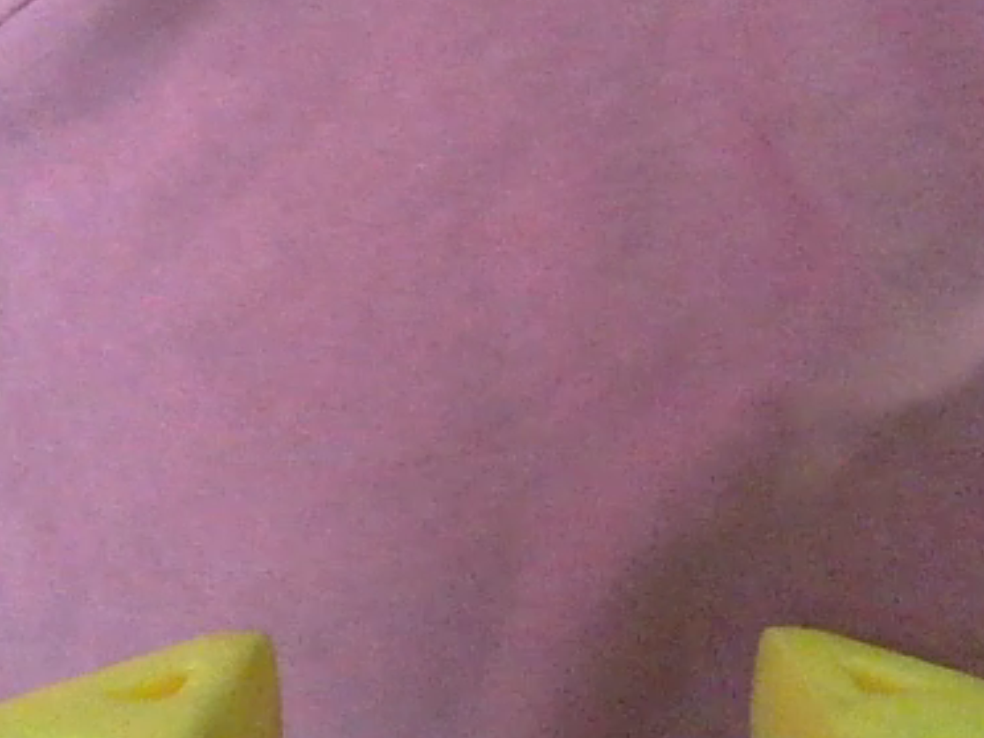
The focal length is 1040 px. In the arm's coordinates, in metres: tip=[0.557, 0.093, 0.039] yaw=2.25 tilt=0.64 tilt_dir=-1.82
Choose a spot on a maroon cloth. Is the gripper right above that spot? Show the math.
Maroon cloth: at (509, 189)
Going straight down, the gripper lands at: (567, 637)
Offset right in the image ≈ -0.006 m
Offset up in the image ≈ 0.046 m
Image right, in the arm's axes = (cos(yaw), sin(yaw)) = (cos(2.25), sin(2.25)) = (-0.628, 0.778)
Image up, in the arm's axes = (-sin(yaw), cos(yaw)) = (-0.778, -0.628)
Move = offset right × image right + offset up × image up = -0.006 × (-0.628, 0.778) + 0.046 × (-0.778, -0.628) = (-0.032, -0.034) m
Target = tip + move = (0.557, 0.093) + (-0.032, -0.034) = (0.525, 0.059) m
Length of the move = √((-0.032)² + (-0.034)²) = 0.047 m
Lined up (within 0.02 m)? 0.047 ≥ 0.02, so no
